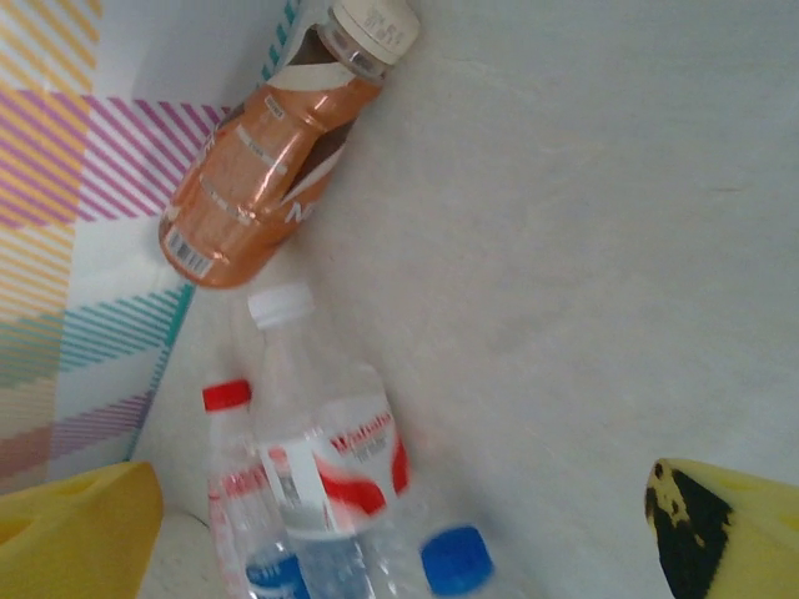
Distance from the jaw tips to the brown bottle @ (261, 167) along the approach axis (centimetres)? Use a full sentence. In the pointing direction, the distance still to close between the jaws and the brown bottle @ (261, 167) is 14.6 centimetres.
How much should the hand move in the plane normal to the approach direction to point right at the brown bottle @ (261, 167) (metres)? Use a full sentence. It's 0.059 metres to the left and 0.031 metres up in the gripper's frame.
